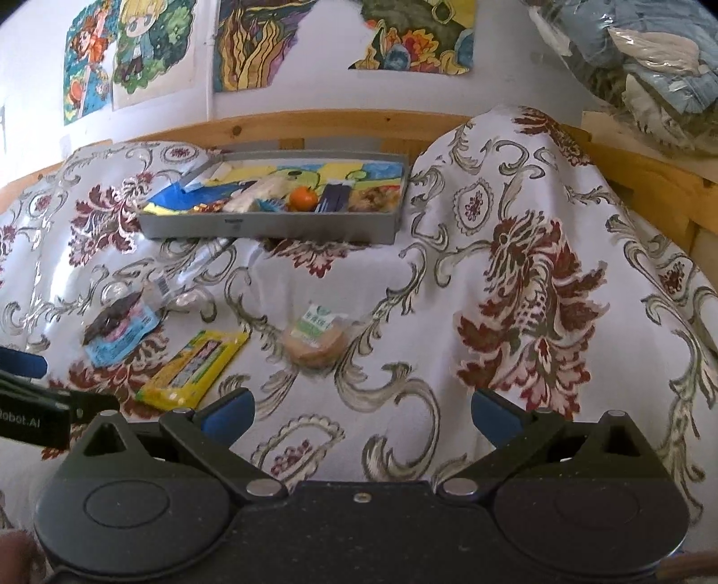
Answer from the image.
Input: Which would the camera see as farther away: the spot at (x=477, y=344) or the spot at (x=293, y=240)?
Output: the spot at (x=293, y=240)
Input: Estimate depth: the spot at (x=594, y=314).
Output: approx. 17.3 cm
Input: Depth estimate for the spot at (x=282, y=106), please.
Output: approx. 57.3 cm
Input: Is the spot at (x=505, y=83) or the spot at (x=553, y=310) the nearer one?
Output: the spot at (x=553, y=310)
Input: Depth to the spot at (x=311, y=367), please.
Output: approx. 26.0 cm
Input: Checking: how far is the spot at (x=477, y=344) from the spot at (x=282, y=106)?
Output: approx. 60.6 cm
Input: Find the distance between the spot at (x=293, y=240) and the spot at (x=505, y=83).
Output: approx. 53.6 cm
